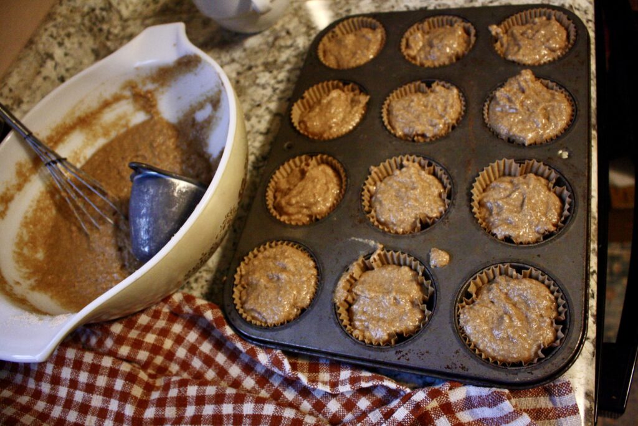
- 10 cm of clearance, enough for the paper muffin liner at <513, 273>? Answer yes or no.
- yes
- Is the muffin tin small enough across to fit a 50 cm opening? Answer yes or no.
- yes
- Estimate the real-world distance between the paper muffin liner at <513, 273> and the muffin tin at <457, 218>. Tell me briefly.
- That's roughly 5.3 cm.
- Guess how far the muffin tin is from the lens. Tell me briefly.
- It's roughly 48.2 cm from the lens.
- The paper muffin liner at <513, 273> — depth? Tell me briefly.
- It's 45.7 cm away.
